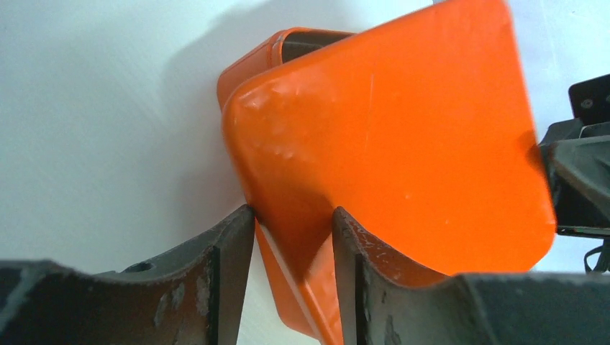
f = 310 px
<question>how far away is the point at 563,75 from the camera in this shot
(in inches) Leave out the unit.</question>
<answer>17.0</answer>
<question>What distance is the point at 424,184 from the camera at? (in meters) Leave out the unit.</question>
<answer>0.161</answer>
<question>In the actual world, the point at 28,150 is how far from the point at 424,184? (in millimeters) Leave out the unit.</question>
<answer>178</answer>
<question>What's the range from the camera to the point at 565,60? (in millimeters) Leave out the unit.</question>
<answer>420</answer>
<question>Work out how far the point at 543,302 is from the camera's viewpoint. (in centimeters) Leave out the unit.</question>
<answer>3.2</answer>
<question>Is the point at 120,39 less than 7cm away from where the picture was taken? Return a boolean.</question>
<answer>false</answer>
